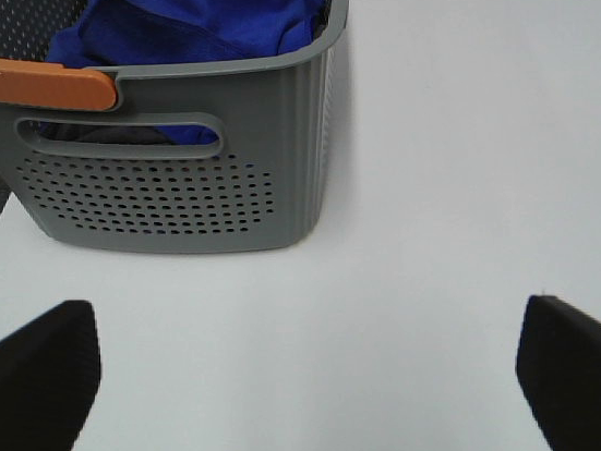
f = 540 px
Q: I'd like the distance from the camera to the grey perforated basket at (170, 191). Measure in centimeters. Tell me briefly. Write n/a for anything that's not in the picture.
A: The grey perforated basket at (170, 191) lies at roughly 35.9 cm from the camera.
